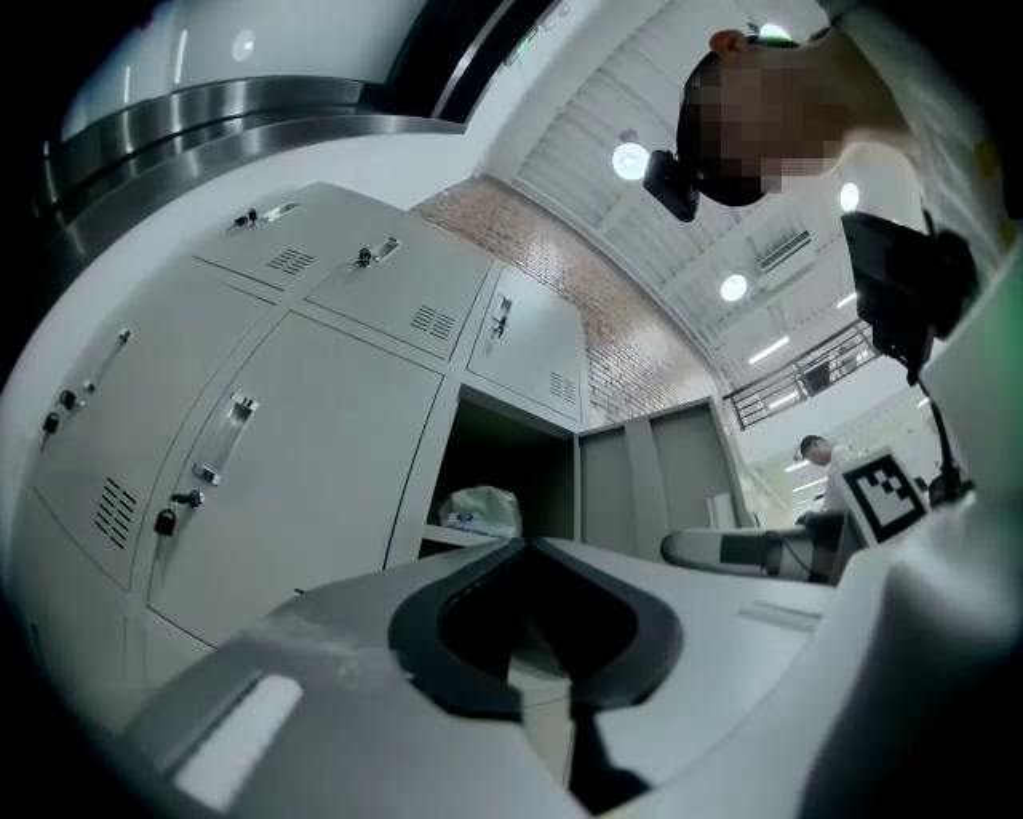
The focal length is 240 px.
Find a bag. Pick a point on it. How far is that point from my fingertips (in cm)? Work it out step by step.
Where the fingertips would meet: at (531, 524), depth ≈ 11.0 cm
Bag: at (480, 509), depth ≈ 40.1 cm
Forward = object depth − fingertip depth = 40.1 − 11.0 = 29.1 cm
Right of the fingertips ≈ -6.8 cm
Down from the fingertips ≈ 11.4 cm
Distance = √(forward² + right² + down²) = √(29.1² + (-6.8)² + 11.4²) = 32.0 cm
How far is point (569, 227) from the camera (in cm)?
291.5
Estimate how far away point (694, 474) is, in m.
0.30
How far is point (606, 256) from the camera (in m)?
3.17
